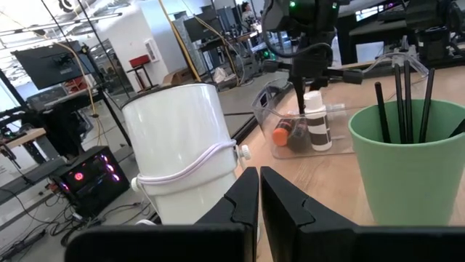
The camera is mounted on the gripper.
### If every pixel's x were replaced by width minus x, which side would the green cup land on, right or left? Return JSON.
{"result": "left"}

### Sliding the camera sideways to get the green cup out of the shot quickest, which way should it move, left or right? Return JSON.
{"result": "left"}

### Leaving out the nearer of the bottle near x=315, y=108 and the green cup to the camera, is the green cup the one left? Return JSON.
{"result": "no"}

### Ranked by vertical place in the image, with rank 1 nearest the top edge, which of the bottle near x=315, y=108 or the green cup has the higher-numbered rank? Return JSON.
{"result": "the green cup"}

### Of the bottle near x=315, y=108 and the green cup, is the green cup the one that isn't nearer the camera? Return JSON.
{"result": "no"}

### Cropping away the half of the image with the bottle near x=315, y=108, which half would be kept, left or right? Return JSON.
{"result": "left"}

